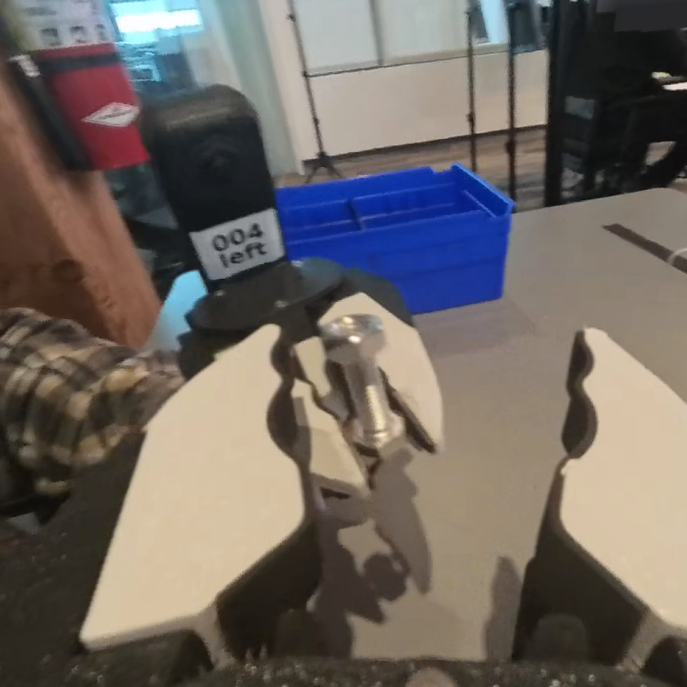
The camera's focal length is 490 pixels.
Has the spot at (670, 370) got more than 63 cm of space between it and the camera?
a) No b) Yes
a
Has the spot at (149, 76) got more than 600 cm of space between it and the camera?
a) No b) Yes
a
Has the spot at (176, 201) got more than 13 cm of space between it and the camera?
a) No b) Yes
b
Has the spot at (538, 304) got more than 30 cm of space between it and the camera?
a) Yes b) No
a
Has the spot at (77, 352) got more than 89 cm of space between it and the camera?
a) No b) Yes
a
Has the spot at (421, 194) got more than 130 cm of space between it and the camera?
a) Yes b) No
b
